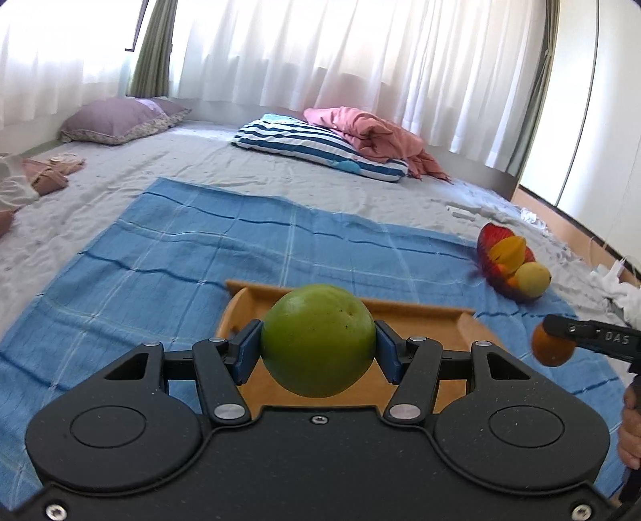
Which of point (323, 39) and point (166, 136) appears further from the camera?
point (323, 39)

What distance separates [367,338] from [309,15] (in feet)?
5.53

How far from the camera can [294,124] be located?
1191 mm

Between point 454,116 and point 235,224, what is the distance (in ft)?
5.20

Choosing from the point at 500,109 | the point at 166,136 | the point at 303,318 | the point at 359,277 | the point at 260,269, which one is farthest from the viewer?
the point at 500,109

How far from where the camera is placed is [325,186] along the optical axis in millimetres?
883

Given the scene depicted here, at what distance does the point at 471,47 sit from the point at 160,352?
1.97 meters

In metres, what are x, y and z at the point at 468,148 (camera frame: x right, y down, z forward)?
(0.928, -0.643, 1.607)

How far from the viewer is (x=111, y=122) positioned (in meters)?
0.86

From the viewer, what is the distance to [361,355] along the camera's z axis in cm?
12.2

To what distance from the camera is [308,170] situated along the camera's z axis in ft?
3.29

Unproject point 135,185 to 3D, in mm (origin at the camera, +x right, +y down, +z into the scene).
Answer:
(-431, -157, 597)

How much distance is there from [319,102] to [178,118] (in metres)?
0.75

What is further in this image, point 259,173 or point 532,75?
point 532,75

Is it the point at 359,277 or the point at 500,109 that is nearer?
the point at 359,277

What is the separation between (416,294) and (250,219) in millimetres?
330

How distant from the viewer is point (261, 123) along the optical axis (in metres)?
1.16

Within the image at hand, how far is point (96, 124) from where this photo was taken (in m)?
0.84

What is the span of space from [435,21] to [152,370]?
6.199 ft

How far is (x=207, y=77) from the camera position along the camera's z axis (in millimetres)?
1357

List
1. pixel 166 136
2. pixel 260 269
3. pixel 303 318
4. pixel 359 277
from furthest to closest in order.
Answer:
pixel 166 136
pixel 359 277
pixel 260 269
pixel 303 318

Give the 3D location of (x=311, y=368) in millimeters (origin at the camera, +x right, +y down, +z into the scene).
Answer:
(-3, 48, 118)

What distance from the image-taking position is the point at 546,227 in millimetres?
1215
